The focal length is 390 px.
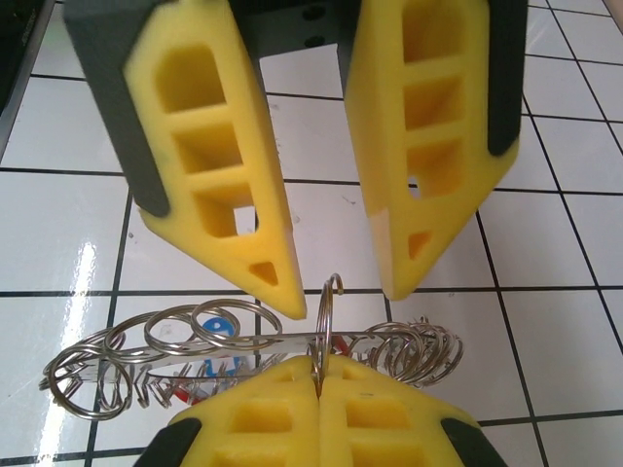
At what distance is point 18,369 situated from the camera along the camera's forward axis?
0.783ft

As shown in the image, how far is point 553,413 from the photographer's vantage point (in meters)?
0.283

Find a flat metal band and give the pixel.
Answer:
(248, 341)

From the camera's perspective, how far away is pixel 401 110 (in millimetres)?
68

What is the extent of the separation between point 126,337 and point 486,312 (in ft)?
0.893

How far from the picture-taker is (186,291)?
0.277 metres

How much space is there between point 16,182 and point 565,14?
0.674 metres

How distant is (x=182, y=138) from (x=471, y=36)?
0.054 meters

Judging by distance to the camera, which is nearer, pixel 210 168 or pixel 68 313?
pixel 210 168

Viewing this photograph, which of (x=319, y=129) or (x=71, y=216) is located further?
(x=319, y=129)

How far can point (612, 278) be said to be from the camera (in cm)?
34.5

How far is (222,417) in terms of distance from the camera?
2.55 inches

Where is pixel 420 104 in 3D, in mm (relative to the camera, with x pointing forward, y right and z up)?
(76, 22, 26)

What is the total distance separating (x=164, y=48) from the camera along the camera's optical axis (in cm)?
6.3

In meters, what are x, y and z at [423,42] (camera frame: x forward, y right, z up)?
(0.074, 0.022, 0.038)

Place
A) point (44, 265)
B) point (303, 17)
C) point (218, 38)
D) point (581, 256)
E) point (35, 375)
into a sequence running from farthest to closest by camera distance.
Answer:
point (581, 256) > point (44, 265) > point (35, 375) > point (303, 17) > point (218, 38)

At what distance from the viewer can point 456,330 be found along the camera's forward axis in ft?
0.982

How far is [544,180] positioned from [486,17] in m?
0.380
